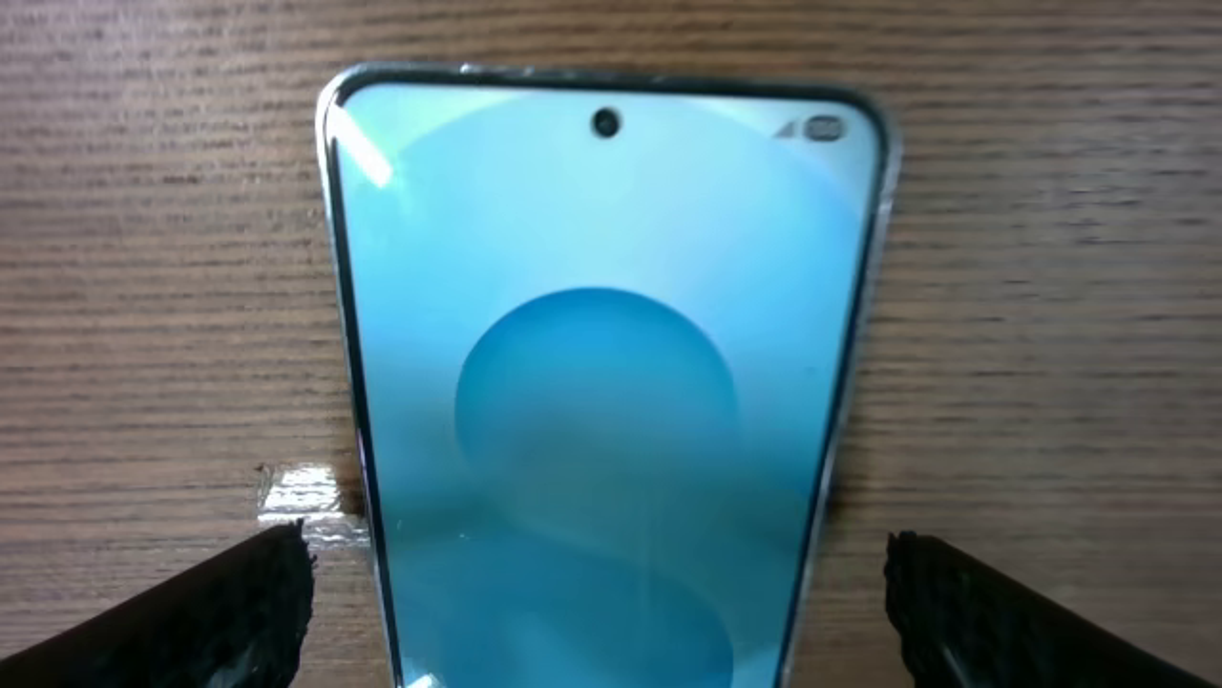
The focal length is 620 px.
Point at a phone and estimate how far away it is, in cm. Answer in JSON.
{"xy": [608, 230], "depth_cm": 8.3}
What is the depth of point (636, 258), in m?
0.084
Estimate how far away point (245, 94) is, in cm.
8.3
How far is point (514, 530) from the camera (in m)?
0.100
